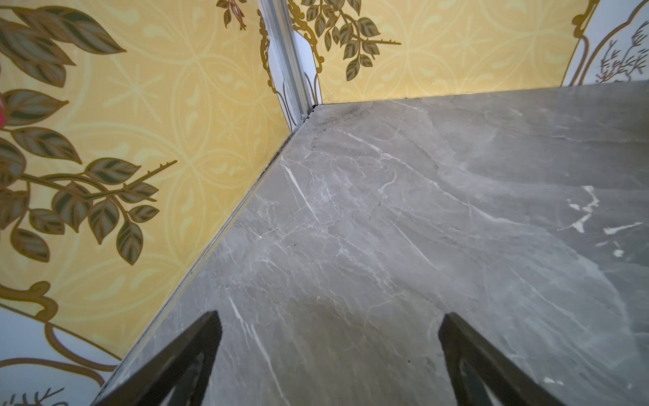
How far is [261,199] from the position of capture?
332mm

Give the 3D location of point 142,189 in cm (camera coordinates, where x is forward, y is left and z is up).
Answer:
(25.8, 21.0, 1.0)

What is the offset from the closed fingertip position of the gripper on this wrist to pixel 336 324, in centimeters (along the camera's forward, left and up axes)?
(8.4, -0.8, -4.2)

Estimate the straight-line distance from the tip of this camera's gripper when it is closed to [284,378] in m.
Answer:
0.105

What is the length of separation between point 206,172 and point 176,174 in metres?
0.040

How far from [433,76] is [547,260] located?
342 millimetres

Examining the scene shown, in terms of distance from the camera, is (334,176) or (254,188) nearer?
(334,176)

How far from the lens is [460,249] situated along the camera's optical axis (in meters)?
0.197

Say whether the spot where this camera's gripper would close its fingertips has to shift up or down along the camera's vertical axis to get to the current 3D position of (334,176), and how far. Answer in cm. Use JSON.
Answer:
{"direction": "up", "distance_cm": 8.1}

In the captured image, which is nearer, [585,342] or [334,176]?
[585,342]

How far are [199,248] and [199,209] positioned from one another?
0.166 feet

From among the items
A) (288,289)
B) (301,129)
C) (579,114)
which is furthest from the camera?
(301,129)

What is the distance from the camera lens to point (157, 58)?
0.261m

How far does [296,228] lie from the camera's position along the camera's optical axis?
263mm

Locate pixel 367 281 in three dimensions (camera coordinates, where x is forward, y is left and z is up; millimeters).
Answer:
(197, -36, -67)

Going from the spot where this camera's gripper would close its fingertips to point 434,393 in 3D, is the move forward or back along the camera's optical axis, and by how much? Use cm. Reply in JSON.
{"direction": "forward", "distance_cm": 4.7}

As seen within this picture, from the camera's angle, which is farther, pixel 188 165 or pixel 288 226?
pixel 188 165

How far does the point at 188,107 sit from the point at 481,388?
36.6 centimetres

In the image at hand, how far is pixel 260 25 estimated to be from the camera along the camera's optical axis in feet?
1.297

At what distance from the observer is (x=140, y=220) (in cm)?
25.9

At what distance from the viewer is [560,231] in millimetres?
189

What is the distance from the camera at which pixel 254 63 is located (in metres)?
0.388

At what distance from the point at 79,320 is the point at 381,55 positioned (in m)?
0.527

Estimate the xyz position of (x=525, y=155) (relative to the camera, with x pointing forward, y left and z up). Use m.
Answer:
(0.259, -0.229, 0.047)

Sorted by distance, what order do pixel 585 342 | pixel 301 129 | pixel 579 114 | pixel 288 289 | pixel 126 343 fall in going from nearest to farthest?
pixel 585 342
pixel 288 289
pixel 126 343
pixel 579 114
pixel 301 129

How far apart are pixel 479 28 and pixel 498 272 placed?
358 millimetres

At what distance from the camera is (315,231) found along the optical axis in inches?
9.92
